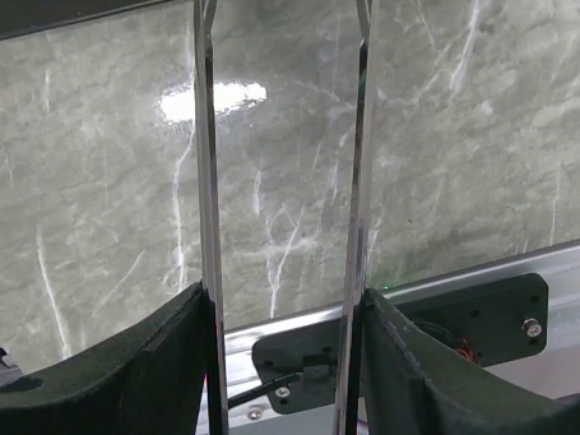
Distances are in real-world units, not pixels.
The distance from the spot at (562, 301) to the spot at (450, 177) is 13.5 cm.
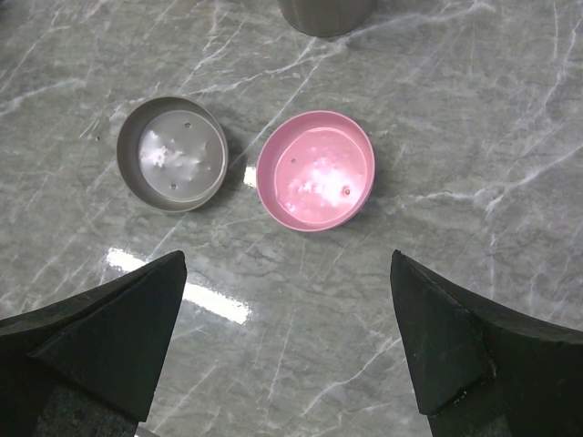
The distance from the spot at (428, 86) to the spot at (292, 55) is 14.1 cm.
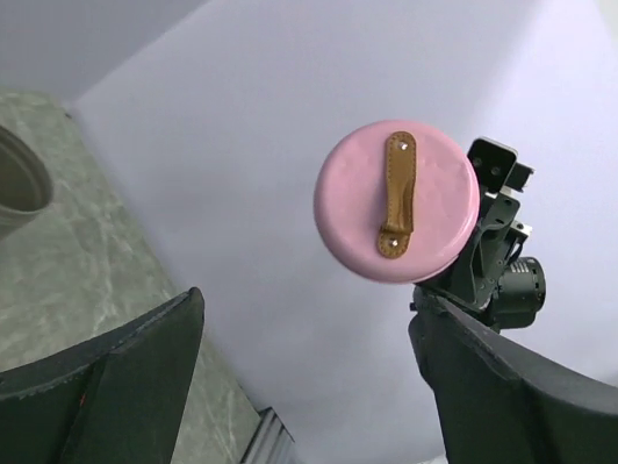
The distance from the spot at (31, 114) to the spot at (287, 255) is 48.0 cm.
